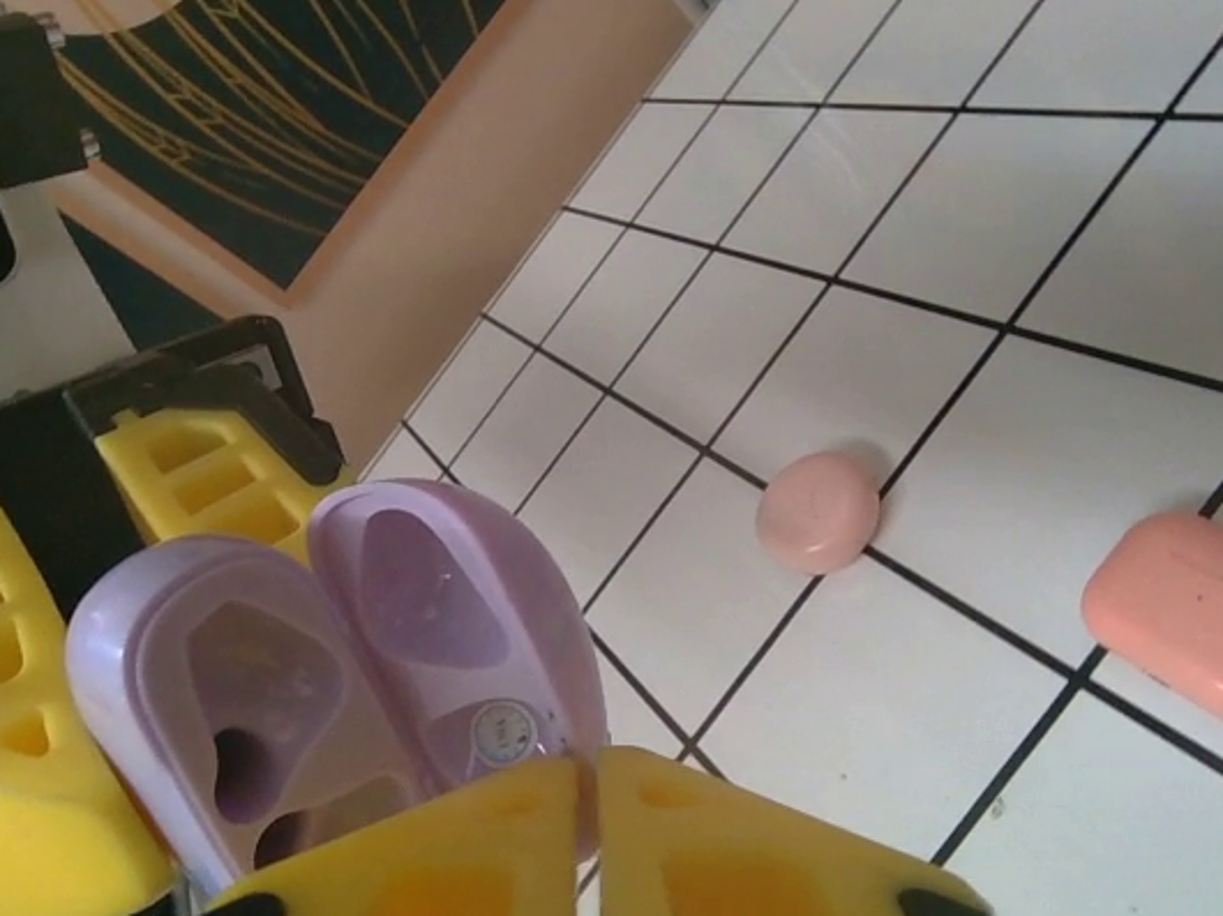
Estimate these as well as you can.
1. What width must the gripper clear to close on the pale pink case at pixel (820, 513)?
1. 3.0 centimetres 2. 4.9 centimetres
2
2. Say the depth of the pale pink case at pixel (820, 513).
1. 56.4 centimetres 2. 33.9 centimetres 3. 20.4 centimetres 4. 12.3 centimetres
2
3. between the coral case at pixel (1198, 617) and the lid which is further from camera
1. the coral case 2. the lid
1
